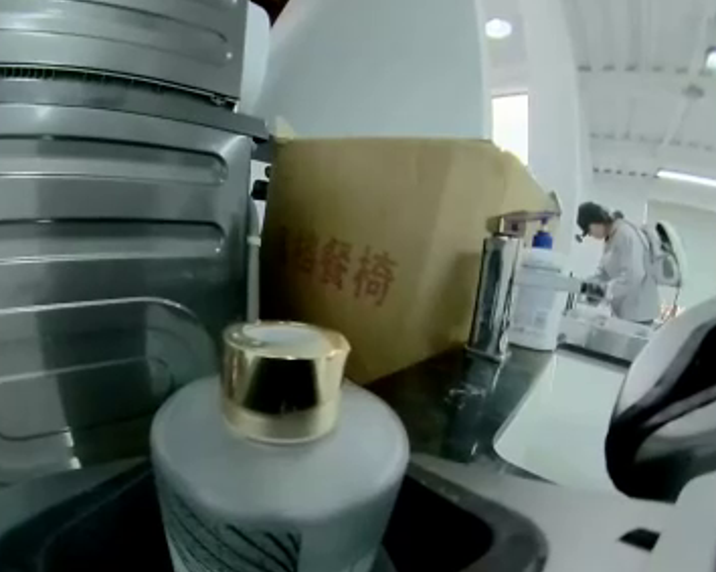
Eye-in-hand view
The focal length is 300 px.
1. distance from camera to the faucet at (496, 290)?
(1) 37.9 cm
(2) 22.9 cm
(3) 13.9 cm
1
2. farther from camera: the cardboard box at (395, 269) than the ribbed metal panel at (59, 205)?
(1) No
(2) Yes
2
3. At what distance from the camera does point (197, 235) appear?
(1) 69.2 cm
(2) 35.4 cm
2
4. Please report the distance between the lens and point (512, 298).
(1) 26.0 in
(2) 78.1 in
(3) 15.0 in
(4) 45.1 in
3
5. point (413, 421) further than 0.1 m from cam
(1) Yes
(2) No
1
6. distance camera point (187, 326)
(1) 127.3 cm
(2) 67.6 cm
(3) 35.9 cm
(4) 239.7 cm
3
